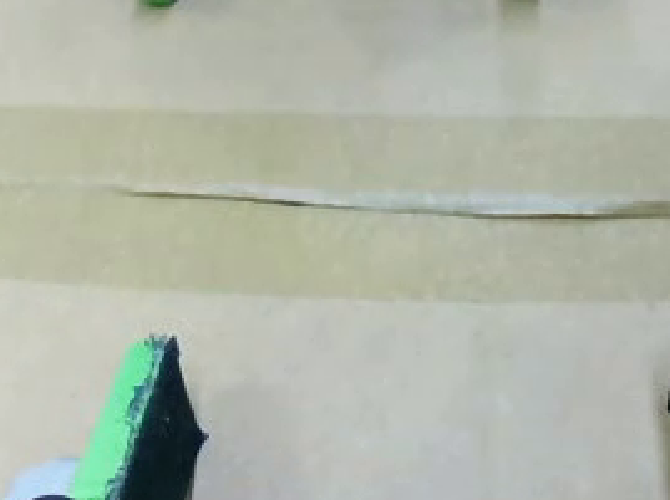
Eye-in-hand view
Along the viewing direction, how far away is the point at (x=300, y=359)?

0.160 m

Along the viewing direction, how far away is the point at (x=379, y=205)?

0.177 m

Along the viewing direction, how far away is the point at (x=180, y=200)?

0.184 m

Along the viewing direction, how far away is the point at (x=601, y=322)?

0.161 m

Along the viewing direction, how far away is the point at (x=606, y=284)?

0.165 m

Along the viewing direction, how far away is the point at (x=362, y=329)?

0.162 m

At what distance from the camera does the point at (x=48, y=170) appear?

0.190 m

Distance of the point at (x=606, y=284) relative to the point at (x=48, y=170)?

0.118 m

